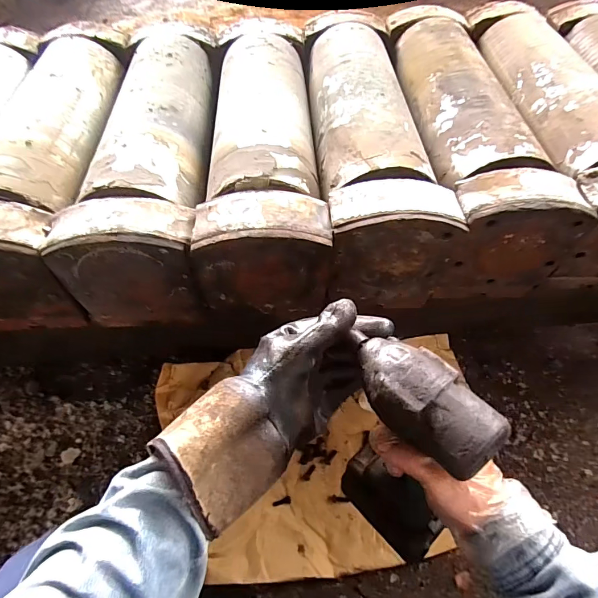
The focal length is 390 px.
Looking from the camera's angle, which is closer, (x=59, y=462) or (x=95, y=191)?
(x=95, y=191)

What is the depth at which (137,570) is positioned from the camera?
0.241 metres

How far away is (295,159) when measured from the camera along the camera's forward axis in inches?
19.78

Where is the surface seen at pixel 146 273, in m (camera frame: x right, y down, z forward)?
(-0.186, -0.032, 0.472)

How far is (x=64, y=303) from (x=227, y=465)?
0.368m

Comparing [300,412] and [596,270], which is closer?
[300,412]

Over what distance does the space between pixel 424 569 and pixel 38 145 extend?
0.902 metres

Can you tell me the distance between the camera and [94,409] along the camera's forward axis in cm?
81.9

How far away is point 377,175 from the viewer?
1.543ft

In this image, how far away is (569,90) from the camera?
0.579 meters

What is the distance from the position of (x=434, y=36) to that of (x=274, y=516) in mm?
893

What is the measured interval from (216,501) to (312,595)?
50.2cm

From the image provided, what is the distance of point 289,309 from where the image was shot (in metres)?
0.552

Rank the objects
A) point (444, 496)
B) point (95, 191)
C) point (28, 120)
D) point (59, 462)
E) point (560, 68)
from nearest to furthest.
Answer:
1. point (444, 496)
2. point (95, 191)
3. point (28, 120)
4. point (560, 68)
5. point (59, 462)

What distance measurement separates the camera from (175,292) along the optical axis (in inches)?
19.85

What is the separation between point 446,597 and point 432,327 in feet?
1.657

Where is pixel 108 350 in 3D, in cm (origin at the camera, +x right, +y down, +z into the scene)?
(-42.6, 11.5, 86.2)

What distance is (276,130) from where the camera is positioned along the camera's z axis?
0.522m

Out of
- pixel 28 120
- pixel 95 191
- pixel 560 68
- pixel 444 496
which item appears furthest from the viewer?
pixel 560 68

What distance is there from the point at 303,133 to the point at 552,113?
14.73 inches

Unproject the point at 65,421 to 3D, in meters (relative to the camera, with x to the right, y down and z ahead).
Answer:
(-0.485, 0.253, 0.800)

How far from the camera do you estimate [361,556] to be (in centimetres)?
66.7

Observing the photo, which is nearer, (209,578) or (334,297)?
(334,297)
